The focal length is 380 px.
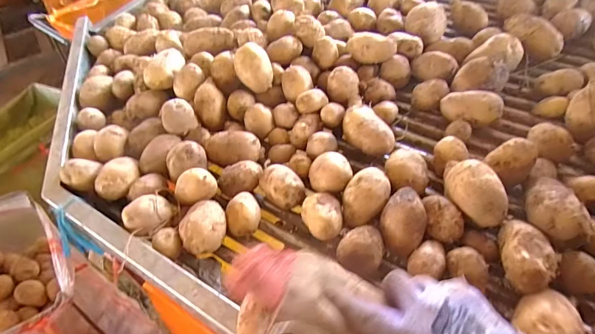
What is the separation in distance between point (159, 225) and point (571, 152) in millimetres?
541

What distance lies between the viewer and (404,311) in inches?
11.60

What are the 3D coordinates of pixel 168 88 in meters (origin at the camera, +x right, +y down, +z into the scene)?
(-0.221, -0.135, 0.659)

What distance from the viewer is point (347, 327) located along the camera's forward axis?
0.297 metres

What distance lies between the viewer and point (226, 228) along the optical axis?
19.36 inches

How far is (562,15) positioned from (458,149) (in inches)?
13.73

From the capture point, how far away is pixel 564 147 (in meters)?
0.497

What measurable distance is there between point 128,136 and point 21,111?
0.592 meters

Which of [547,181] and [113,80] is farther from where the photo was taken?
[113,80]

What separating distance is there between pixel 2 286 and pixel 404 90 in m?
0.801

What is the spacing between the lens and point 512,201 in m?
0.514

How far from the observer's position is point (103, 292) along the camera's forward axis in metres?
0.788

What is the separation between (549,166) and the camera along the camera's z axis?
19.42 inches

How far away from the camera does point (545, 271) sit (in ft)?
1.243

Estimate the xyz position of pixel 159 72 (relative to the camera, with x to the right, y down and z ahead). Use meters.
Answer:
(-0.230, -0.157, 0.640)

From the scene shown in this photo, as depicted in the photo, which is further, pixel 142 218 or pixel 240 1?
pixel 240 1

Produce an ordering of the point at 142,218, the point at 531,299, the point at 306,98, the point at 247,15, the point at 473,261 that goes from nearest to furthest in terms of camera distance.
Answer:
the point at 531,299, the point at 473,261, the point at 142,218, the point at 306,98, the point at 247,15

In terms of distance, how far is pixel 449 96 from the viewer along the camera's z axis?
0.576 m

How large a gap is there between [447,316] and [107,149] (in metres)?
0.525

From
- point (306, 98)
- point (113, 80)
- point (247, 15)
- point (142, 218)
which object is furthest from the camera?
point (247, 15)

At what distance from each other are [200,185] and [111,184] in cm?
13.6

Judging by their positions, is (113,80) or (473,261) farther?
(113,80)

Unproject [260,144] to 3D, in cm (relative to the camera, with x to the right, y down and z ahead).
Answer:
(-5.7, -3.5, 59.7)
